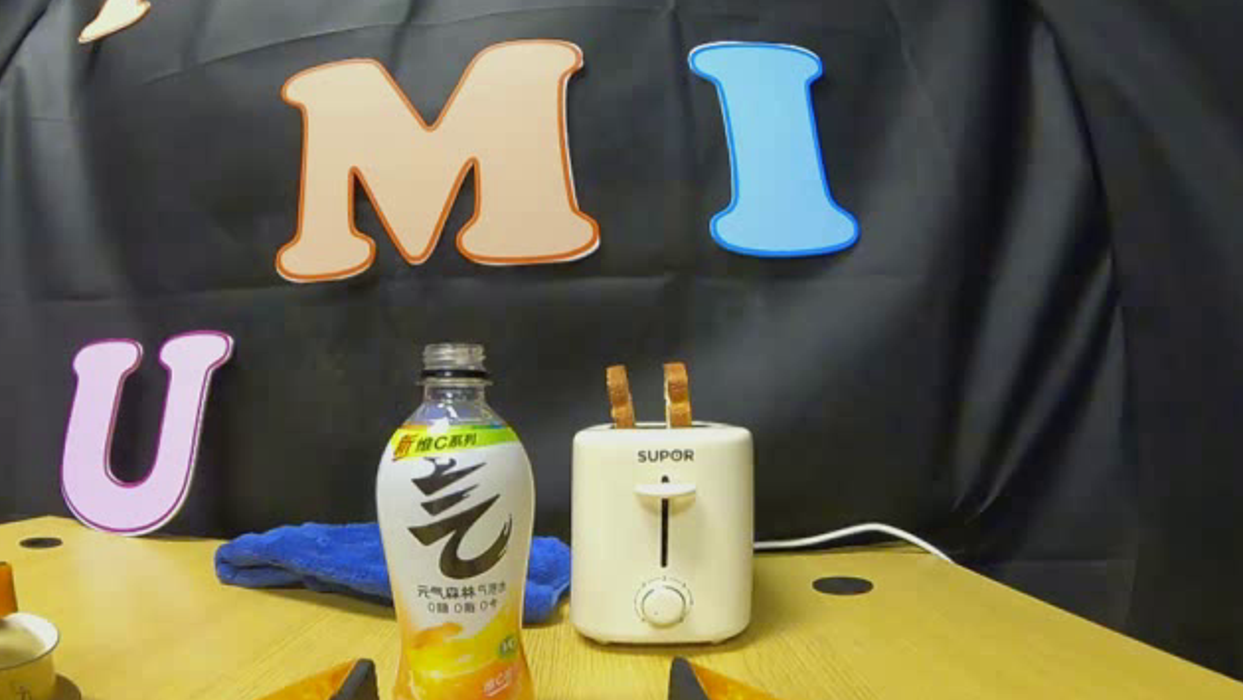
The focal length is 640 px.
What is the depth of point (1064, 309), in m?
0.67
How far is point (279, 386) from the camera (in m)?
0.80
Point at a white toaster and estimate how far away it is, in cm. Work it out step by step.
Position in the image: (664, 481)
Opposite edges: (572, 533), (751, 533)
Span in pixels = 751 − 572 = 179 px
Physical span ≈ 12.4 cm
Distance = focal length × physical span / span in pixels = 640 × 12.4 / 179 = 44.3 cm
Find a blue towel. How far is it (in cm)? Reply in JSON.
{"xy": [305, 556], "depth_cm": 53.5}
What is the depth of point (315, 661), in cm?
38.9
